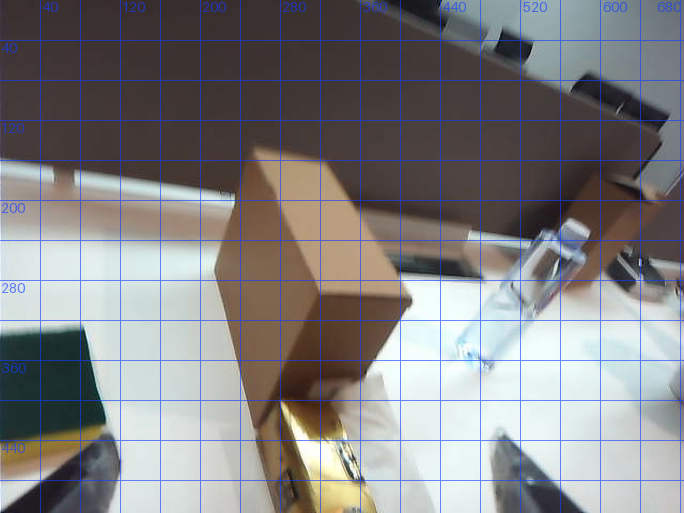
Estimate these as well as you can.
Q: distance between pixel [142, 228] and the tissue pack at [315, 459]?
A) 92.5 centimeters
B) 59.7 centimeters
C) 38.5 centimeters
C
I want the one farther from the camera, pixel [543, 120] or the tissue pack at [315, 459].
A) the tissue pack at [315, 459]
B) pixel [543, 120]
B
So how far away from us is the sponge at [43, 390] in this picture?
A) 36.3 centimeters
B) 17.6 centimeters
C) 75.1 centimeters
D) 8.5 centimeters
A
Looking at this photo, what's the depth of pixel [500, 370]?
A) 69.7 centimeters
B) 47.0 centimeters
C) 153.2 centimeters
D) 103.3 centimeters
A
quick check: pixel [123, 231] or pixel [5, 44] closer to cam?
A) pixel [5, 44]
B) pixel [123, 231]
A
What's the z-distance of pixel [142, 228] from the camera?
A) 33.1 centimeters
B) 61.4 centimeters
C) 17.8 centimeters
B
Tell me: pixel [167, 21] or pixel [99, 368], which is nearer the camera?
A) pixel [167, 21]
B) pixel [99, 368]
B
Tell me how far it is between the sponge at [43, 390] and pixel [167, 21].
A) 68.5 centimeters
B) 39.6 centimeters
B
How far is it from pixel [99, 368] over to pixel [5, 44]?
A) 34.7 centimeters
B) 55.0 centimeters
A
